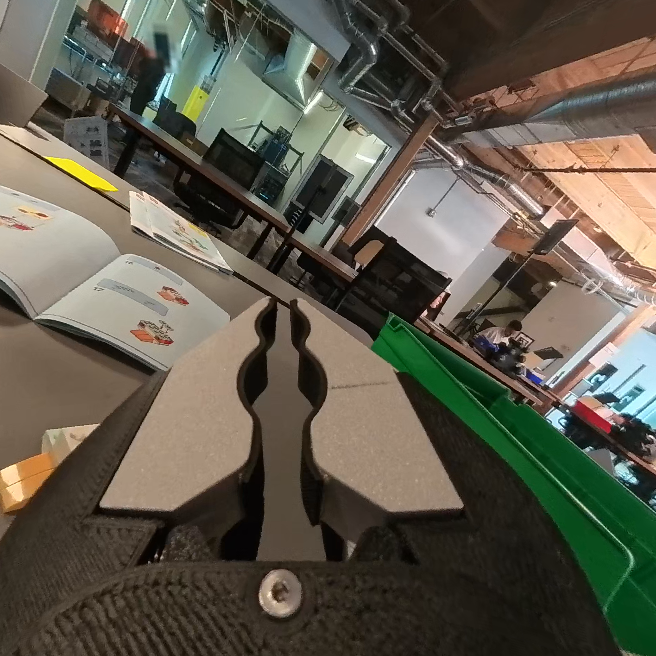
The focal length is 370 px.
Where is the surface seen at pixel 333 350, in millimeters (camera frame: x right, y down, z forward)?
(1, 6, 105)

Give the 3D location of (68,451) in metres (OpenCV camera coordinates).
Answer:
(-0.099, 0.047, 0.130)

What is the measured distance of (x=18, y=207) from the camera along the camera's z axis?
0.281m

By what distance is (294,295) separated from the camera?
691mm

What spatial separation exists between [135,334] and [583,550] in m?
0.274

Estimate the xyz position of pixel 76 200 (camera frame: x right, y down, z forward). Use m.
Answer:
(-0.293, -0.147, 0.403)

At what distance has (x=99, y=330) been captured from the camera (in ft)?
0.721

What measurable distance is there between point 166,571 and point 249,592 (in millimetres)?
12

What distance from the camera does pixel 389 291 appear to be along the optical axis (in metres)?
2.228

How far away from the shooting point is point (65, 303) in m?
0.227

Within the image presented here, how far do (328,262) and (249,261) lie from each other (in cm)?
176.4

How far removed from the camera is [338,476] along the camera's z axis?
7.0 centimetres

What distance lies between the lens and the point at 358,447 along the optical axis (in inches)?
3.00

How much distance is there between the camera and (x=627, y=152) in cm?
430.5

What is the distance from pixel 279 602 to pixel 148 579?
19 millimetres

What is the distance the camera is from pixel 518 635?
0.049 metres
